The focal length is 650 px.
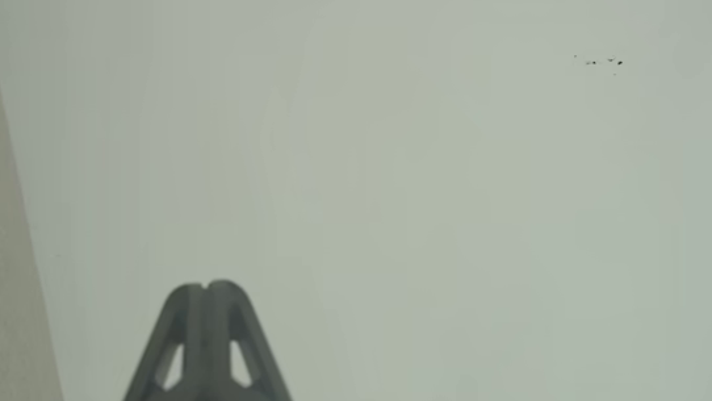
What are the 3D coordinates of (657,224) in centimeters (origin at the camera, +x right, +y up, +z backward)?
(31.4, -2.7, -74.5)

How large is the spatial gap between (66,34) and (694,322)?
2.494ft

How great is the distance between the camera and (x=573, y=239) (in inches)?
29.19

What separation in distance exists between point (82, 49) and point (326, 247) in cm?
32.0

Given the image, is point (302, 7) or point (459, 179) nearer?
point (302, 7)

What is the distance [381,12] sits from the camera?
1.964 ft

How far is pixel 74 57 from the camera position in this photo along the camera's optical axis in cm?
56.4

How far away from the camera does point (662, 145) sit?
0.701 m

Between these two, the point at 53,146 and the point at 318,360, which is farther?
the point at 318,360

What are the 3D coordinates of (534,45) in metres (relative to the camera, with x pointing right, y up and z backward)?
(0.157, 0.139, -0.634)

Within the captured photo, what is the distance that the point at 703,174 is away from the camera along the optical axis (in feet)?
2.366

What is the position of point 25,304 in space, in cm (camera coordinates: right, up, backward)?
(-21.0, -6.5, -37.8)

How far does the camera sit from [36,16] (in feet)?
1.778

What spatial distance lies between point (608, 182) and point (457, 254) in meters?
0.165

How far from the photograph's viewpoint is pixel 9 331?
347 mm

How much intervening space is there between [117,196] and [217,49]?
0.183 metres

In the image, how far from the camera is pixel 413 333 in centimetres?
77.6

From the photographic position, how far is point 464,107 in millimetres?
653

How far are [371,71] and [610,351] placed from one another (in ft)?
1.527

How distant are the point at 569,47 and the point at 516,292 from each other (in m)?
0.273

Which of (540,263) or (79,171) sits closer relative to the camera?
(79,171)
